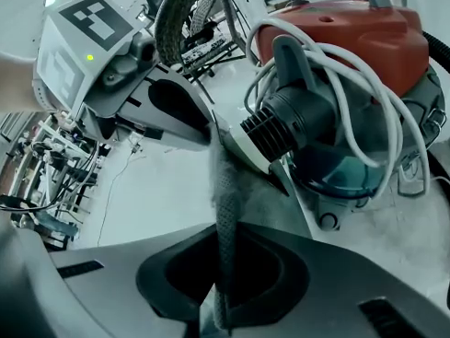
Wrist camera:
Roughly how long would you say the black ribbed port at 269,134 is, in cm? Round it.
4 cm.

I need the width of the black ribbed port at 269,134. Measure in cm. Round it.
3 cm.

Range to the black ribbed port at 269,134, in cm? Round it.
11 cm.

